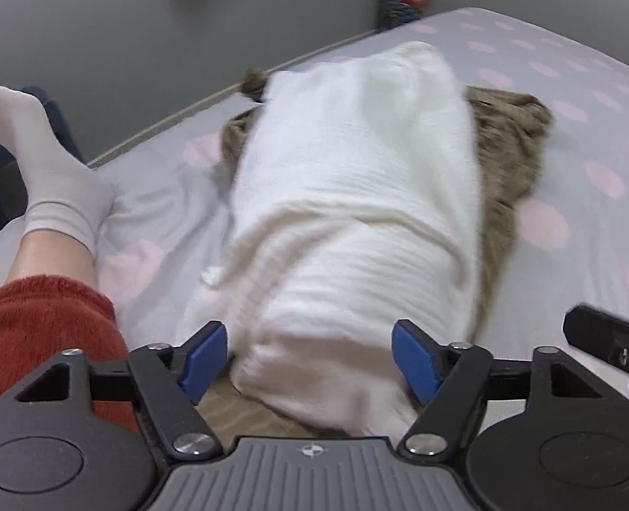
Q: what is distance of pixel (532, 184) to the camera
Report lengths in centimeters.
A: 41.6 cm
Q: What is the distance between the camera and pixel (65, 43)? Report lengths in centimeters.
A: 82.8 cm
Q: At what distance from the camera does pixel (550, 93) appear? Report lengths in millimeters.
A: 602 mm
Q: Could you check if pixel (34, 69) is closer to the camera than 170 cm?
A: yes
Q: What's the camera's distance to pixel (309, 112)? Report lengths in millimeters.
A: 290 mm
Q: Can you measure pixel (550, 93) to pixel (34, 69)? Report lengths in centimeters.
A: 124.8 cm
